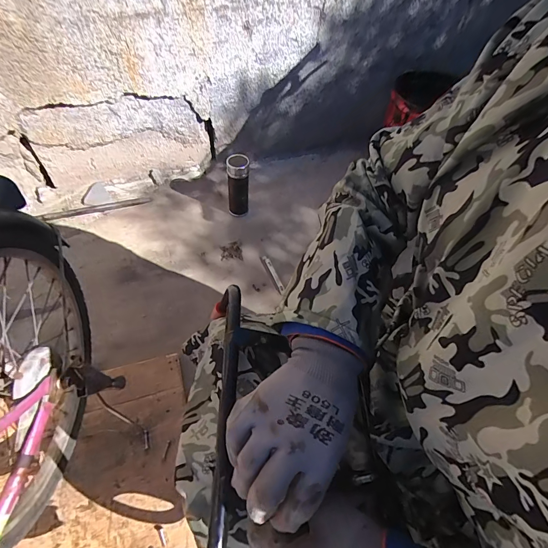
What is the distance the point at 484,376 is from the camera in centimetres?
21.0

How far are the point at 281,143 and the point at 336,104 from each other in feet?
0.859

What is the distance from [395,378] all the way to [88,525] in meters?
0.670

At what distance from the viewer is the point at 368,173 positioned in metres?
0.373

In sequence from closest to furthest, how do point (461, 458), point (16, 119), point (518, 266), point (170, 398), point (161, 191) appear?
point (518, 266) < point (461, 458) < point (170, 398) < point (16, 119) < point (161, 191)

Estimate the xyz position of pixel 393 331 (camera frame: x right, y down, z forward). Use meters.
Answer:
(0.169, 0.081, 0.468)

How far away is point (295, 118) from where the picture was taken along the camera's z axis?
4.277 ft

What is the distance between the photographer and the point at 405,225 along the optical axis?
0.379 metres

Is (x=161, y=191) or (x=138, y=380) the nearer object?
(x=138, y=380)

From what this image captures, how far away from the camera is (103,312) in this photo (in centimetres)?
92.5

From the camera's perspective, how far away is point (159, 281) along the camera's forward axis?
3.352 ft

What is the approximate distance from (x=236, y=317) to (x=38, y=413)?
0.336 m

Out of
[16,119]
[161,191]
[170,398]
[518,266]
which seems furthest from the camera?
[161,191]

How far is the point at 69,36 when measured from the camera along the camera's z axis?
2.866 feet

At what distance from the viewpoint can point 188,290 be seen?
1.013 metres

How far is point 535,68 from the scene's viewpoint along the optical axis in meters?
0.211

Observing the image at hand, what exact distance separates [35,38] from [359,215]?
1.026 meters

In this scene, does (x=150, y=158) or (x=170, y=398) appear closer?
(x=170, y=398)

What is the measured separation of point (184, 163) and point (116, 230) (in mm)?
386

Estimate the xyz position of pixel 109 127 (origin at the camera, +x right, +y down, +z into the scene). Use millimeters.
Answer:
(-543, -481, 1091)

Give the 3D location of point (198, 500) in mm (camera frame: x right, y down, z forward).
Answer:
(-77, 231, 338)

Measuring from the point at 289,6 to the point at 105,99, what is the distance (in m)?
0.639

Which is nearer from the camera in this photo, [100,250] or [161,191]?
[100,250]
